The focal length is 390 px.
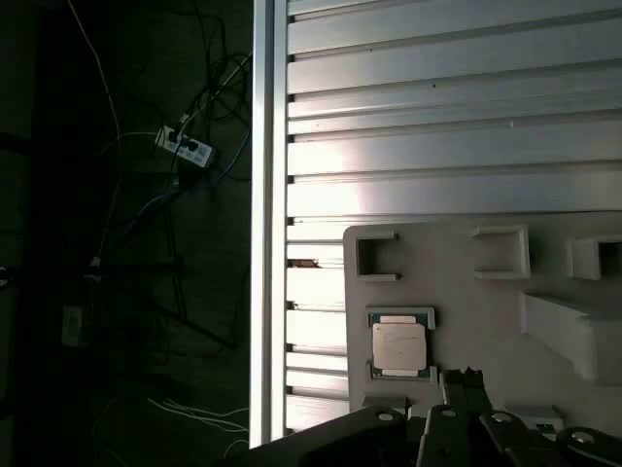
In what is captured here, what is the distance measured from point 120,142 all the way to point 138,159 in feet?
0.330

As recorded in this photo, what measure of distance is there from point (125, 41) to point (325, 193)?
1.288m

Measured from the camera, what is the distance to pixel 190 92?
1.171 meters

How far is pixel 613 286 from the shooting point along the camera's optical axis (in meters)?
0.272

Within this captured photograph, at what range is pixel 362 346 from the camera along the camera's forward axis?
32.1 cm

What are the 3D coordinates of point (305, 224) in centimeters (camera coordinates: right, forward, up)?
(-0.3, 35.1, 1.5)

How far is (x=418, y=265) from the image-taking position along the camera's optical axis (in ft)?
1.029

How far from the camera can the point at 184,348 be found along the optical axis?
1176 millimetres

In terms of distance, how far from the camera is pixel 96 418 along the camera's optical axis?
1270mm

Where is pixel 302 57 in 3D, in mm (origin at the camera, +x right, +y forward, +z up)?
(-6, 363, 173)

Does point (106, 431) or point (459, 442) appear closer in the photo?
point (459, 442)

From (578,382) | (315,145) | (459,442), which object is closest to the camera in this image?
(459,442)

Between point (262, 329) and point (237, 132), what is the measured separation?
895 mm

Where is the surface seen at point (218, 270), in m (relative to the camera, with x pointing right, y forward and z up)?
(-0.271, 1.147, -0.089)

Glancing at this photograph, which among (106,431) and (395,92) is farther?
(106,431)

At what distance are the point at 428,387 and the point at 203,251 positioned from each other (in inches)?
37.67

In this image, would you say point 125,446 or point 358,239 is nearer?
point 358,239

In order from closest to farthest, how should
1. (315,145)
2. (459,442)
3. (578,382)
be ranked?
1. (459,442)
2. (578,382)
3. (315,145)

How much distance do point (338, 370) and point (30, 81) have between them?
157.6cm

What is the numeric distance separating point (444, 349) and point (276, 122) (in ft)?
0.802

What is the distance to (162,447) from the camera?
1.177m

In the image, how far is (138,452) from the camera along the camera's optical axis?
1.204 metres

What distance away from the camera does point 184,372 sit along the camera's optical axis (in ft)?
3.841
